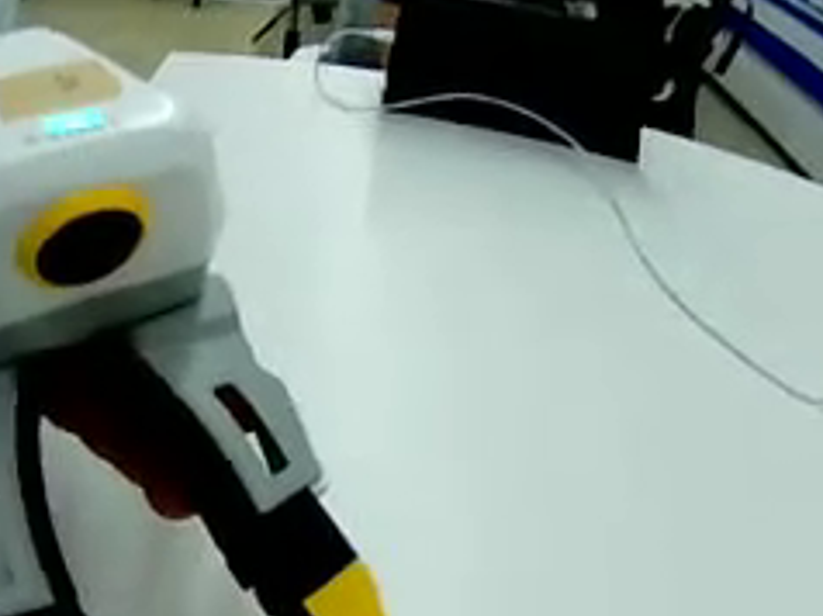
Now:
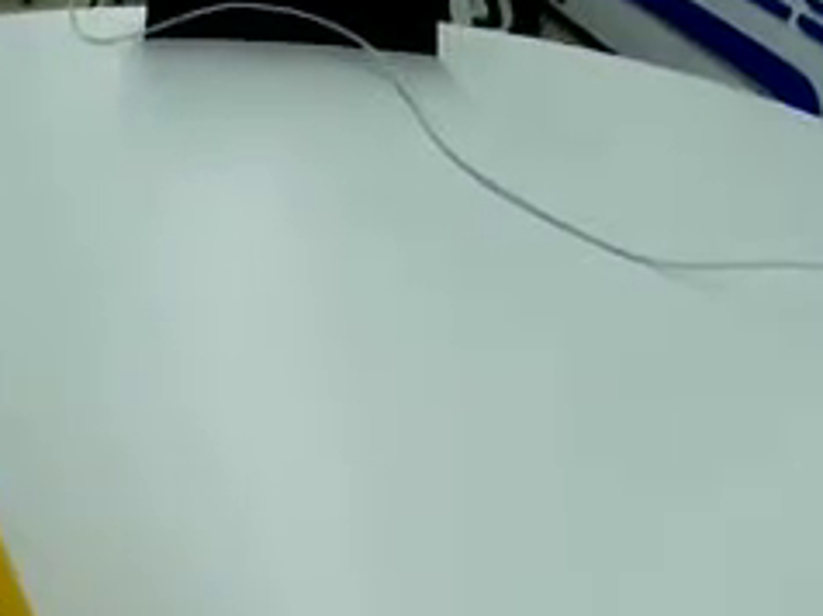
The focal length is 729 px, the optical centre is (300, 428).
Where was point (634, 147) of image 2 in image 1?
[799, 277]
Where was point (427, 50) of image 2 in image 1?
[629, 157]
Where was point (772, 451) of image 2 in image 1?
out of view
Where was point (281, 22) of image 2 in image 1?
[506, 116]
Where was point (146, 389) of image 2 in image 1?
[430, 469]
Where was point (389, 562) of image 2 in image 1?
out of view
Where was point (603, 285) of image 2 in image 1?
[768, 417]
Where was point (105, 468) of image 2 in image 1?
[402, 533]
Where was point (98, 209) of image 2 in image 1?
[369, 291]
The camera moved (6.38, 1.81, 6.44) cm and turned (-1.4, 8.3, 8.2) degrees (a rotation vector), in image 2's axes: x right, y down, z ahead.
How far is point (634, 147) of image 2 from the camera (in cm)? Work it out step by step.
Match in image 1: (799, 277)
Lens distortion: too large to triangulate
Depth by eye ~ 45.0 cm
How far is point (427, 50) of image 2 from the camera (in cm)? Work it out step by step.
Match in image 1: (629, 157)
Lens distortion: too large to triangulate
Depth by eye ~ 51.6 cm
